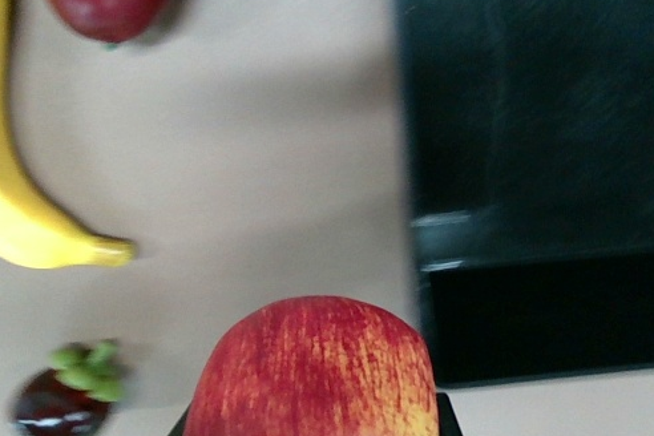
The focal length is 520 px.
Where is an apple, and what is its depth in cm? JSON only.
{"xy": [311, 423], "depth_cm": 10.7}
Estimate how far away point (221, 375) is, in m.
0.118
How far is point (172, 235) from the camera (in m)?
0.327
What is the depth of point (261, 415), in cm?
10.7
